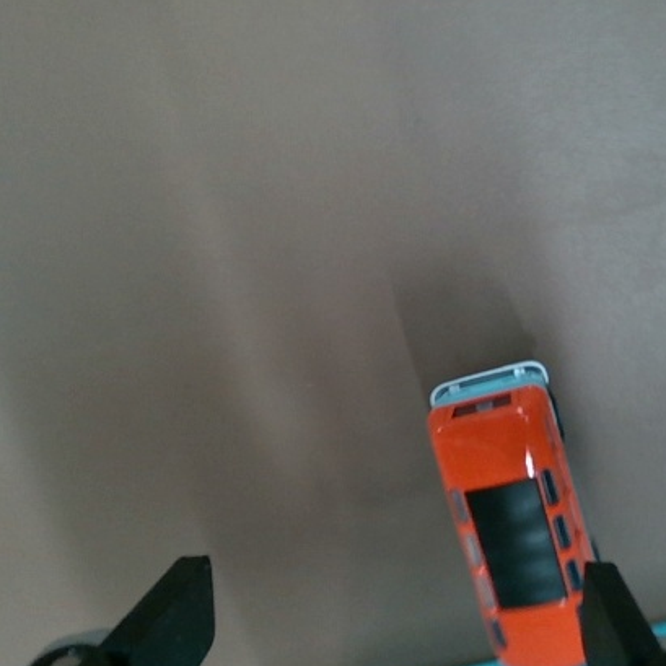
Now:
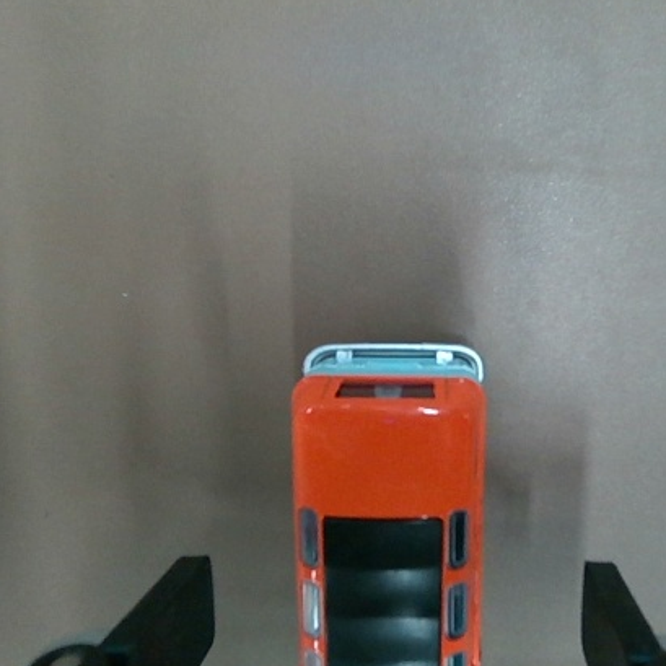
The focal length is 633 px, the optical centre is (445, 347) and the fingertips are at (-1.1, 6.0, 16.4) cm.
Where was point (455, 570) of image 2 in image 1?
[553, 507]
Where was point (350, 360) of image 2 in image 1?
[458, 390]
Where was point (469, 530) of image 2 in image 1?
[556, 479]
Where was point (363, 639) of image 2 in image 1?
[509, 561]
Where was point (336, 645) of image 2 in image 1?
[493, 569]
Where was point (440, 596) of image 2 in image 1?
[548, 525]
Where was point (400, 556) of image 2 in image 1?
[517, 505]
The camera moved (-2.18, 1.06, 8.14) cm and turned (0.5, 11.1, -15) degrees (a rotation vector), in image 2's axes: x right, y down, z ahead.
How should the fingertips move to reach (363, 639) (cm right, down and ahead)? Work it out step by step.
Same point in image 1: (509, 561)
Lens distortion: small
Corrected for the turn = (509, 561) rotated by (-0.5, -11.1, 15) degrees = (328, 562)
Parallax in y = 562 - 639 = -77 px
Pixels from centre = 562 - 347 = 215 px
Depth = (focal length · move down - pixels from centre · move ahead) / parallax = (633 · 1.06 - 215 · 8.14) / (-77) = (670.98 - 1750.1) / (-77) = -1079.12 / (-77) = 14.0 cm
Right of the camera = (x - centre x) · depth / focal length = (363 - 445) · 14.0 / 633 = -1.8 cm
Down from the camera = (y - centre y) · depth / focal length = (639 - 347) · 14.0 / 633 = 6.5 cm
Offset = (right, down, depth) - fingertips = (-1.8, 6.5, 14.0) - (-1.1, 6.0, 16.4) = (-0.7, 0.5, -2.4) cm
Between the fingers? yes
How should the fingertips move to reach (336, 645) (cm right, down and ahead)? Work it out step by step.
Same point in image 1: (493, 569)
Lens distortion: small
Corrected for the turn = (493, 569) rotated by (-0.5, -11.1, 15) degrees = (310, 567)
Parallax in y = 567 - 645 = -78 px
Pixels from centre = 567 - 347 = 220 px
Depth = (focal length · move down - pixels from centre · move ahead) / parallax = (633 · 1.06 - 220 · 8.14) / (-78) = (670.98 - 1790.8) / (-78) = -1119.82 / (-78) = 14.4 cm
Right of the camera = (x - centre x) · depth / focal length = (336 - 445) · 14.4 / 633 = -2.5 cm
Down from the camera = (y - centre y) · depth / focal length = (645 - 347) · 14.4 / 633 = 6.8 cm
Offset = (right, down, depth) - fingertips = (-2.5, 6.8, 14.4) - (-1.1, 6.0, 16.4) = (-1.4, 0.8, -2.0) cm
Between the fingers? yes
